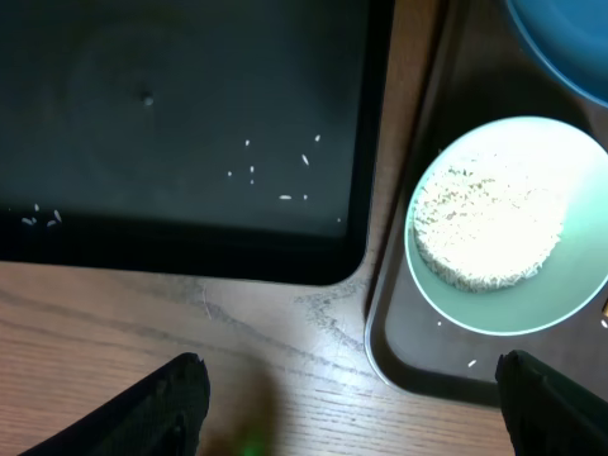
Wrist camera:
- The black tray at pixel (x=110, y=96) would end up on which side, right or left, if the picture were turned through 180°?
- Right.
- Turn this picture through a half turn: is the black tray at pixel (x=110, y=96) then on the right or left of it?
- Right.
